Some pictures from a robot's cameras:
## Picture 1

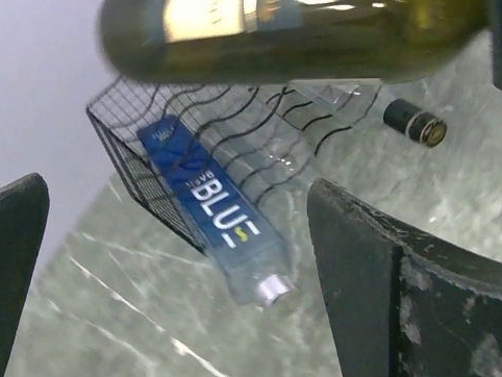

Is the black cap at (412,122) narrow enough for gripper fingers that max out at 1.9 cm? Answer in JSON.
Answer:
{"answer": false}
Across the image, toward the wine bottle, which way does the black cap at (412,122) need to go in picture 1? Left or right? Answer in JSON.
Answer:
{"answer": "left"}
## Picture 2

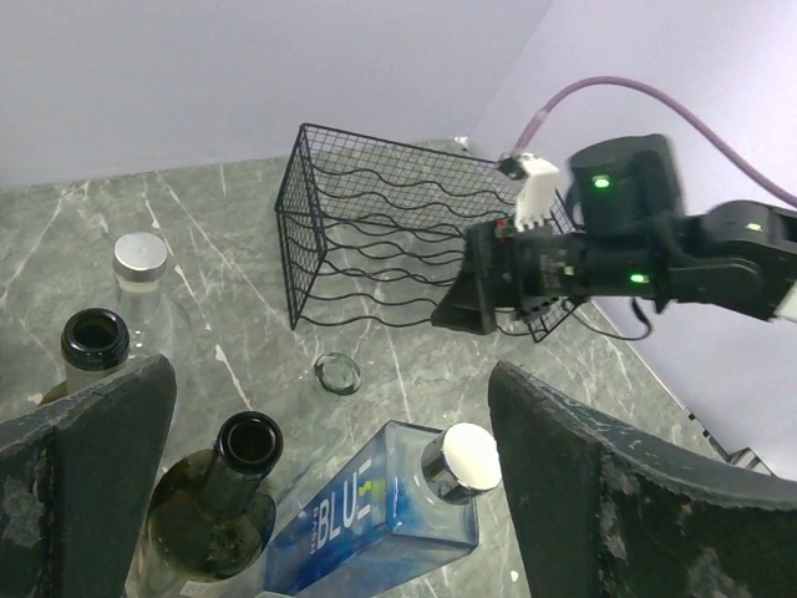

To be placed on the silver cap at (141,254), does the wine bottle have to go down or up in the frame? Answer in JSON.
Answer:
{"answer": "up"}
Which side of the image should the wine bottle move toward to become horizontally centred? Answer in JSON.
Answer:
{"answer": "right"}
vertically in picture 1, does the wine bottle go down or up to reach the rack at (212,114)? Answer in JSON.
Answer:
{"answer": "down"}
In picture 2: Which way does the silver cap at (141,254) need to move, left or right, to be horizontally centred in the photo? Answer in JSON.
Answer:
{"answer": "right"}
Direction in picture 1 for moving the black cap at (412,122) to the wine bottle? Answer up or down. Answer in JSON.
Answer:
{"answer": "up"}
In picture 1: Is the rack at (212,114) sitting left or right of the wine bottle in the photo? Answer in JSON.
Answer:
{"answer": "left"}
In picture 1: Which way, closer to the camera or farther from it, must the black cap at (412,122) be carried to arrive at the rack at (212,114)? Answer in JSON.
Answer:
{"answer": "farther"}
